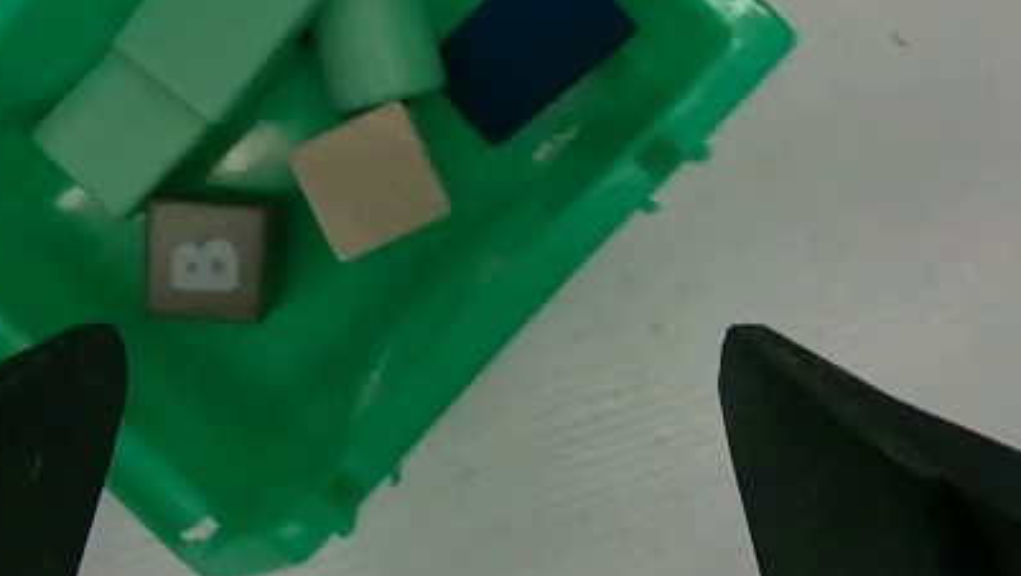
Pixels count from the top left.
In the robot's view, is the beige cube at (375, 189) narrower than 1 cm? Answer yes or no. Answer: no
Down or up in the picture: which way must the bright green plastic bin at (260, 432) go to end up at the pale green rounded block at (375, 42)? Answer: up
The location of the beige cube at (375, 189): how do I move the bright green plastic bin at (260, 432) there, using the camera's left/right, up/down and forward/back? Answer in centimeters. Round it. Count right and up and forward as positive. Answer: [3, 6, -3]
